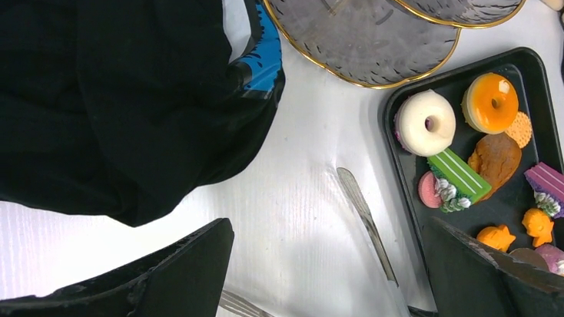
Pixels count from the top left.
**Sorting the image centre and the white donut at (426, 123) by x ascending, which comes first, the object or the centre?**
the centre

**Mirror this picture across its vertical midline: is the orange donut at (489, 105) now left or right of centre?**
left

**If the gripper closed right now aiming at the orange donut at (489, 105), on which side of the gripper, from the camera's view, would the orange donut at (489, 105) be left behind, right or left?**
right

